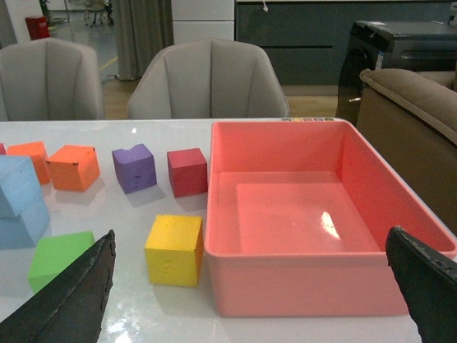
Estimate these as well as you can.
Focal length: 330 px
Q: Locate the pink bin with one point.
A: (308,280)
